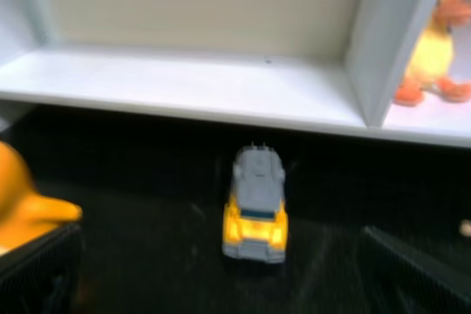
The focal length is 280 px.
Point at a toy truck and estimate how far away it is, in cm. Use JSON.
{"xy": [255, 217], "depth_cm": 25.7}
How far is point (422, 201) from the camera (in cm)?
33.1
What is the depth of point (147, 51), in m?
0.477
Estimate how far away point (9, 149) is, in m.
0.226
